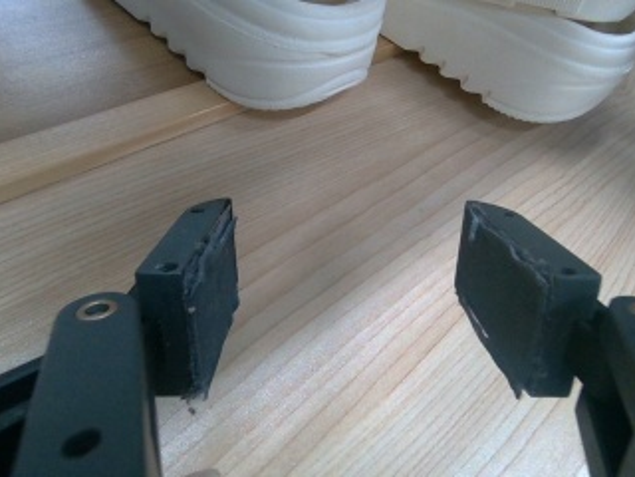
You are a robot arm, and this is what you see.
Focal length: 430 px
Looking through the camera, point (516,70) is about 24 cm away.
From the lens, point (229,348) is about 15 cm away.
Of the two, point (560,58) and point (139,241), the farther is point (560,58).
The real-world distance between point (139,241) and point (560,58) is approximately 23 cm.
